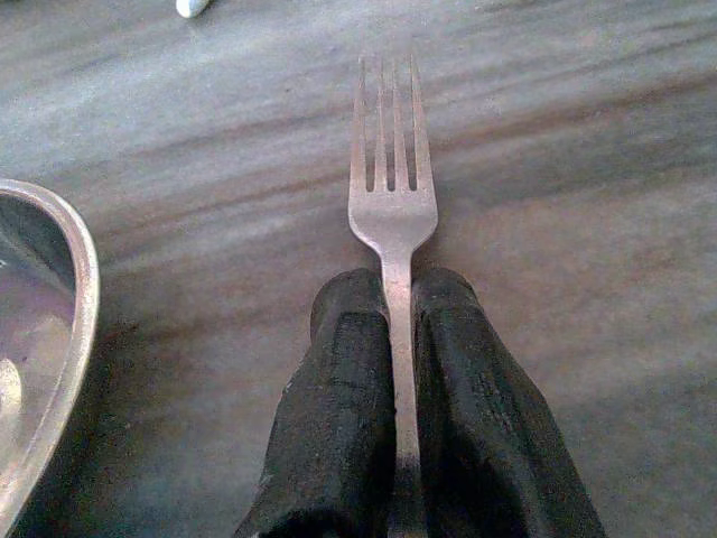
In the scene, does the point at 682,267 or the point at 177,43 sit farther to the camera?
the point at 177,43

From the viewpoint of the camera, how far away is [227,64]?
0.627 ft

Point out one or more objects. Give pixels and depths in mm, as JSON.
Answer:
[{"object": "fork", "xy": [392, 216], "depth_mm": 122}]

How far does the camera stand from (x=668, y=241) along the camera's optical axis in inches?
3.98

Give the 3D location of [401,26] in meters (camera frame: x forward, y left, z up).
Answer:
(0.179, -0.017, 0.093)

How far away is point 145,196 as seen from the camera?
0.149 metres

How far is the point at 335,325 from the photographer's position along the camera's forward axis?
7.8 centimetres

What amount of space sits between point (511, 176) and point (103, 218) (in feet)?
0.417

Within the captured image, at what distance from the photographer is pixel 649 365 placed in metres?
0.086

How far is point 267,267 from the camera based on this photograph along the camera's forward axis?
0.120 metres

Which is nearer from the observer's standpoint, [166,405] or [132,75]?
[166,405]

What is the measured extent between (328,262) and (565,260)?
0.056 metres

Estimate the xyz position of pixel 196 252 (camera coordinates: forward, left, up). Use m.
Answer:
(0.129, 0.046, 0.003)

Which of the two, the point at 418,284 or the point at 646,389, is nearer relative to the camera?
the point at 646,389

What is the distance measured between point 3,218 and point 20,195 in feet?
0.040

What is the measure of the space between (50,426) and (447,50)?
0.520 ft

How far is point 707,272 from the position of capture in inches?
3.73

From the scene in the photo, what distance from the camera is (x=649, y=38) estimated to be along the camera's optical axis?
0.143m
